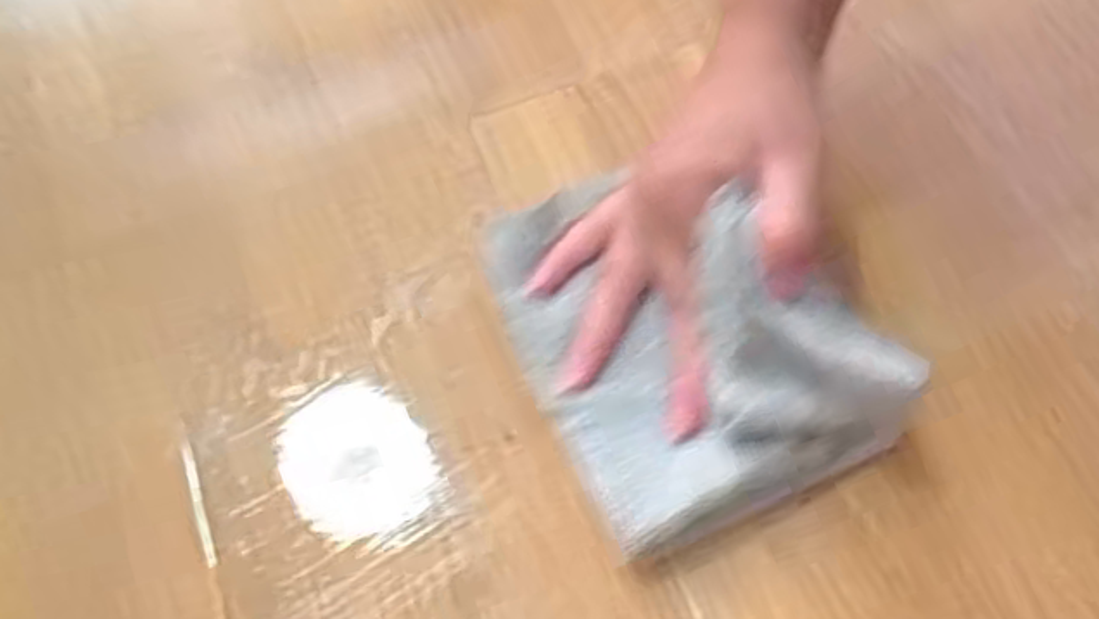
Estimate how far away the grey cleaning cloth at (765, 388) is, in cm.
38.8
